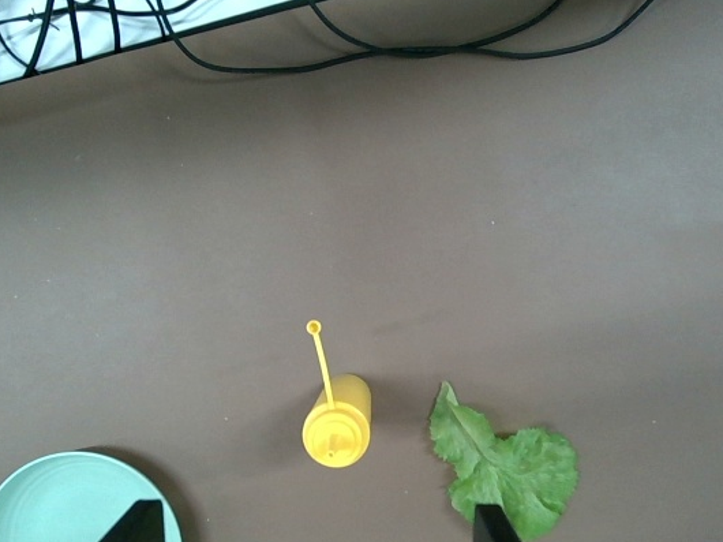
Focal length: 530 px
**How much farther forward along the gripper's pointing direction is the yellow squeeze bottle at (336, 423) than the fingertips?
Options: 0.347 meters | 0.106 meters | 0.191 meters | 0.058 meters**
0.191 meters

